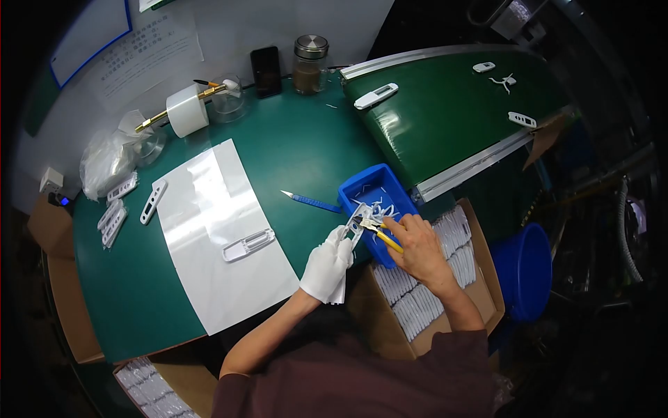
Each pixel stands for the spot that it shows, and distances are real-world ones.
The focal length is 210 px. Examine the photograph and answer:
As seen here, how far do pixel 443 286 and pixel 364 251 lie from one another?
0.206 meters

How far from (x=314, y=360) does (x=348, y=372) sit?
0.062 meters

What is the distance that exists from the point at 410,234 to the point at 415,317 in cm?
31.7

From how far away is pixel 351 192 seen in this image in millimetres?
468

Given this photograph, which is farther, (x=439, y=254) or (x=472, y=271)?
(x=472, y=271)

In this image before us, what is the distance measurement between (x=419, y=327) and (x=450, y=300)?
0.866 ft

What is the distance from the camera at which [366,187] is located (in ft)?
1.667

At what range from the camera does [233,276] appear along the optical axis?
1.282ft

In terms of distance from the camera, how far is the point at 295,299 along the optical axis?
0.311 meters

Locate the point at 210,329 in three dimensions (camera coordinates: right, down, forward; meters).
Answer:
(-0.275, 0.243, 0.351)

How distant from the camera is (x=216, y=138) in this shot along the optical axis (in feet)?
1.503

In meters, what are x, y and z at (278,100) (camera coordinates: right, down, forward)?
(-0.174, -0.339, 0.541)

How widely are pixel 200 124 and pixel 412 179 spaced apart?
19.96 inches

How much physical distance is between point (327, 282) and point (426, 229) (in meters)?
0.185

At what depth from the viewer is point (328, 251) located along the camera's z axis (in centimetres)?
32.6

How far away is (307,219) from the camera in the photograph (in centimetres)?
45.9

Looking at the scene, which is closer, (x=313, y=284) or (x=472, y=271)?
(x=313, y=284)

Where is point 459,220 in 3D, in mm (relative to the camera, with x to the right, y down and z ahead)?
(394, 12, 616)

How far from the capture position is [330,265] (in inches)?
12.50

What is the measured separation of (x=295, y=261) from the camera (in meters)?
0.435
